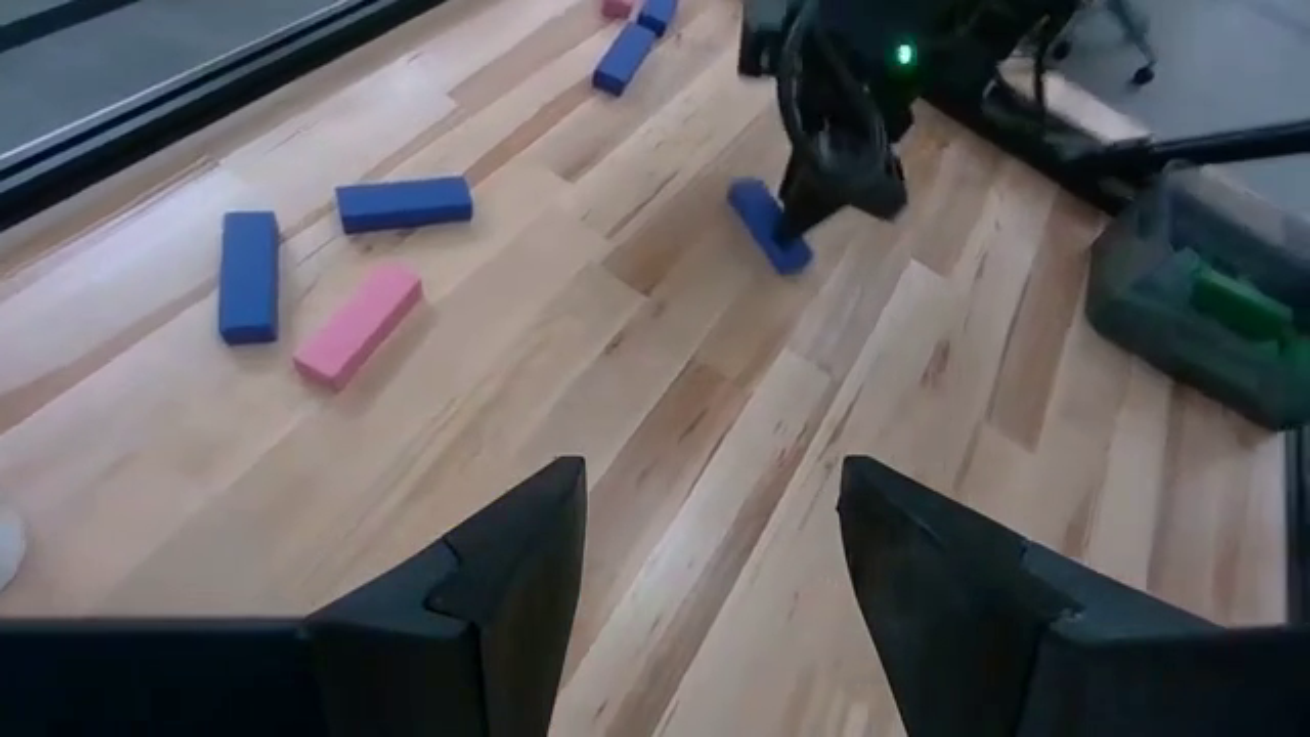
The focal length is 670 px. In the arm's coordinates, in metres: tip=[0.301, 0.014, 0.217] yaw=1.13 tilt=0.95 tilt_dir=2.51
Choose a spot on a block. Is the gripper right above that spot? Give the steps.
Block: pixel (768, 226)
Where the gripper would land: (558, 685)
Gap right in the picture ≈ 0.120 m
Gap up in the picture ≈ 0.296 m
Picture right, in the arm's axes = (cos(yaw), sin(yaw)) = (cos(1.13), sin(1.13)) = (0.427, 0.904)
Picture up, in the arm's axes = (-sin(yaw), cos(yaw)) = (-0.904, 0.427)
Move = gap right × picture right + gap up × picture up = 0.120 × (0.427, 0.904) + 0.296 × (-0.904, 0.427) = (-0.216, 0.235) m
New position = tip + move = (0.301, 0.014) + (-0.216, 0.235) = (0.085, 0.249) m
Distance to move = √((-0.216)² + 0.235²) = 0.319 m
Lined up (within 0.02 m)? 0.319 ≥ 0.02, so no
